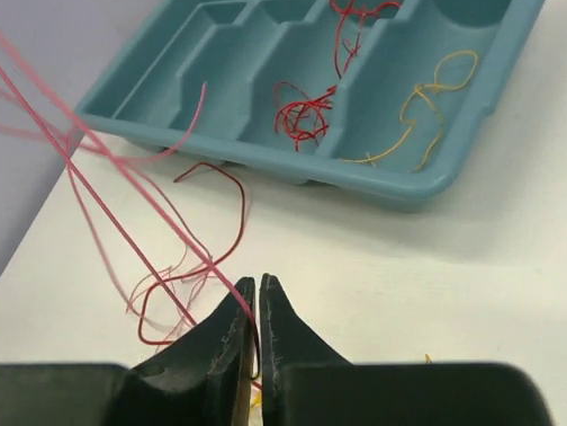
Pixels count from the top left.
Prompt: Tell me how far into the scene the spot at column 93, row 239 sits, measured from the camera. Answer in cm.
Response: About 58.2 centimeters.

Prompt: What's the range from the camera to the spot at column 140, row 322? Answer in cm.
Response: It's about 46.9 centimeters away.

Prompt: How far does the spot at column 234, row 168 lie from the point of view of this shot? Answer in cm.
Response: Approximately 53.6 centimeters.

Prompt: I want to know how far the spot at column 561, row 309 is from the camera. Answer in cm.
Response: Estimated at 31.2 centimeters.

